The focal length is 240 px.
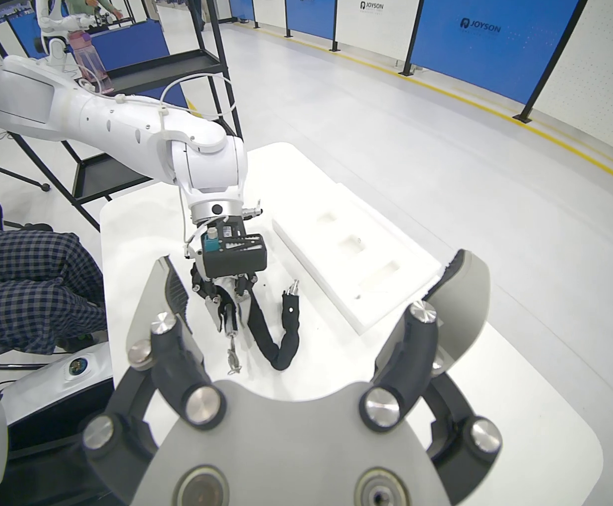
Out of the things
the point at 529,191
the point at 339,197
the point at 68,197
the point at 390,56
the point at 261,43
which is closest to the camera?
the point at 339,197

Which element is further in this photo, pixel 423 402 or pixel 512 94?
pixel 512 94

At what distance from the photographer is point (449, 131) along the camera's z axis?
6.496ft

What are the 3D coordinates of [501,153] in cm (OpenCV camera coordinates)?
(157.8, -80.6, 179.7)

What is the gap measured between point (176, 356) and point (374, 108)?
268.9 centimetres

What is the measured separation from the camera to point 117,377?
1.248 ft

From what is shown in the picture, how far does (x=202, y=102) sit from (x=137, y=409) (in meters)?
2.782

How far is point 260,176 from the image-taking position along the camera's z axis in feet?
2.207

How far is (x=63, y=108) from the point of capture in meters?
0.275

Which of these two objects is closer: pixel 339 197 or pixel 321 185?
pixel 339 197

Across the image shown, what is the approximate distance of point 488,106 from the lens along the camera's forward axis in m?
2.273

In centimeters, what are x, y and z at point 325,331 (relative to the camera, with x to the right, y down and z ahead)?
(3.1, 13.9, 42.8)

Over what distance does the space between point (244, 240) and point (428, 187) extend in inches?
63.48

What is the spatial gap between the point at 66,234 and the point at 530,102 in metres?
3.548

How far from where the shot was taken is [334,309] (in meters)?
0.450

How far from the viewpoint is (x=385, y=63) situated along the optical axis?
3065 millimetres

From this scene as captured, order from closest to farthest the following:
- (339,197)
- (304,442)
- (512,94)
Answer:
1. (304,442)
2. (339,197)
3. (512,94)

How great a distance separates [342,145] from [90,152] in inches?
82.28

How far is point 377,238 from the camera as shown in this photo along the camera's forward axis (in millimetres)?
504

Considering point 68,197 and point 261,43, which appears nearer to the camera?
point 68,197

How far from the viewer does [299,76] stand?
273.0 cm

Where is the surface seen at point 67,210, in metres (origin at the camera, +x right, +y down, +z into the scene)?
(-1.566, -0.275, 1.412)

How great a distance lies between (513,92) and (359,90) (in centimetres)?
157.4
